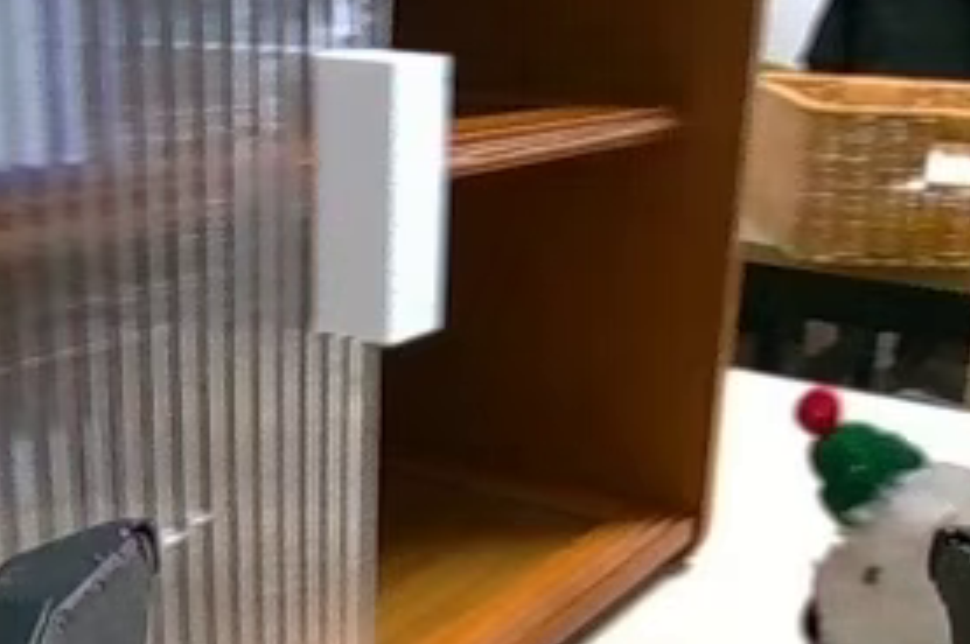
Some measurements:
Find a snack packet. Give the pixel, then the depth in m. This photo doesn't show any snack packet.
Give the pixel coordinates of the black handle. I'd need a view that shows the black handle, and this one doesn't.
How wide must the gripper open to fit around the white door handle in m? approximately 0.028 m
